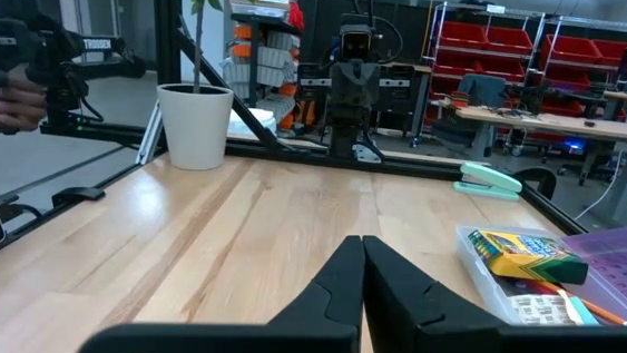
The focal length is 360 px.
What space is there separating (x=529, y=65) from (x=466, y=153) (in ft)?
5.33

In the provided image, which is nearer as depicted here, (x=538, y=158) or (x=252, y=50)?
(x=252, y=50)

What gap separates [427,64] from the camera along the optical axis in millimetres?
4156

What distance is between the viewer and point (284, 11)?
257.5 cm

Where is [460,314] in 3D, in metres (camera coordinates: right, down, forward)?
(0.025, 0.023, 0.059)

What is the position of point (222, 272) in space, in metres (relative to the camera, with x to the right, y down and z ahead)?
(-0.097, 0.102, 0.382)

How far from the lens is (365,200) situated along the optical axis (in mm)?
599

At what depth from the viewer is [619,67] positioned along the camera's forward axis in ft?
12.05

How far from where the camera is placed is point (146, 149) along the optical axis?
67.4 centimetres

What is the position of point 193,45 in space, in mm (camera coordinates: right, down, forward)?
(-224, -245, 686)

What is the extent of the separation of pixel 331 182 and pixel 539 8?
476.2cm

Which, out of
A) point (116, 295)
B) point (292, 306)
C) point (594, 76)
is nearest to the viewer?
point (292, 306)

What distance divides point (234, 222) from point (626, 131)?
283.1 centimetres

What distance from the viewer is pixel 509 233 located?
1.453 feet

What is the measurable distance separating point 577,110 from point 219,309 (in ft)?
13.91

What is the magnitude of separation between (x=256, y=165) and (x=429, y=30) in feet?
13.19

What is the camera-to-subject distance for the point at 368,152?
773 millimetres

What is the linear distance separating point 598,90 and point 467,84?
1640mm

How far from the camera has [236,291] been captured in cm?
35.5

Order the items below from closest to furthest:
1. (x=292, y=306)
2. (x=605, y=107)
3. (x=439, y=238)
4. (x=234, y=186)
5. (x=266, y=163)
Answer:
(x=292, y=306), (x=439, y=238), (x=234, y=186), (x=266, y=163), (x=605, y=107)

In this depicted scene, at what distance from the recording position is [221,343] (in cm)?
3.5

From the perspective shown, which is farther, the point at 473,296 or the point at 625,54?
the point at 625,54
